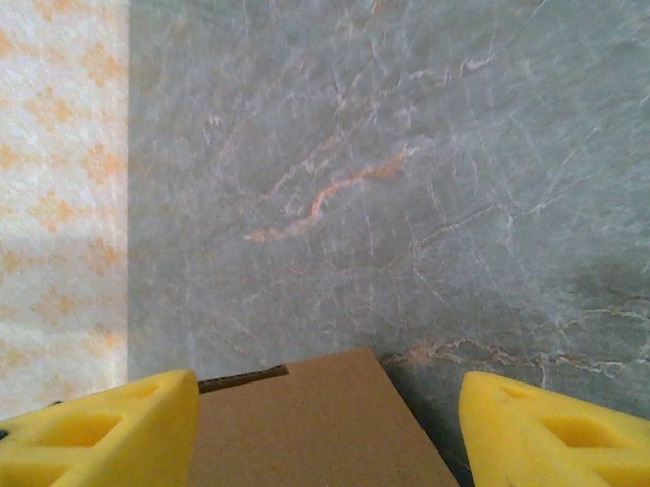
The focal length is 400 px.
The side offset from the fingertips to the plain brown cardboard box near x=321, y=421 works out to 0.004 metres left.
In the wrist view, the vertical jog that puts the tool tip in line with the plain brown cardboard box near x=321, y=421 is 0.065 metres down.
The forward offset of the plain brown cardboard box near x=321, y=421 from the gripper's fingertips along the approach axis is 0.044 metres.
